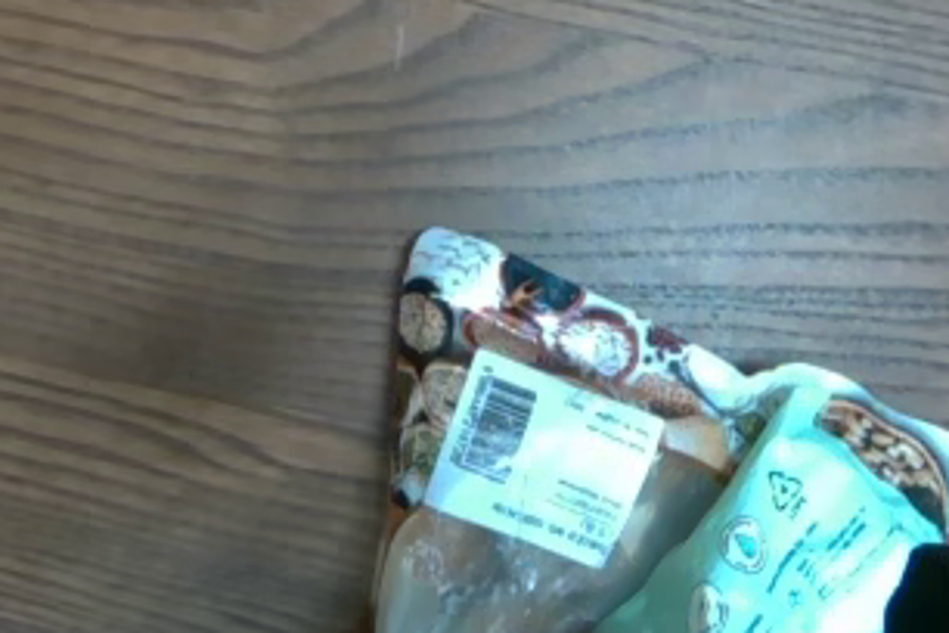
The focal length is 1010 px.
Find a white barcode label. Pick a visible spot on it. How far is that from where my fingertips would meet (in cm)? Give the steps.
Where the fingertips would meet: pixel (383, 591), depth ≈ 9.5 cm
White barcode label: pixel (550, 448), depth ≈ 24.0 cm
Forward = object depth − fingertip depth = 24.0 − 9.5 = 14.5 cm
Right of the fingertips ≈ 3.8 cm
Down from the fingertips ≈ 1.7 cm
Distance = √(forward² + right² + down²) = √(14.5² + 3.8² + 1.7²) = 15.1 cm
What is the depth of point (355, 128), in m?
0.280
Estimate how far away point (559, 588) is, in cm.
23.8
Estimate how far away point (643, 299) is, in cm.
27.3
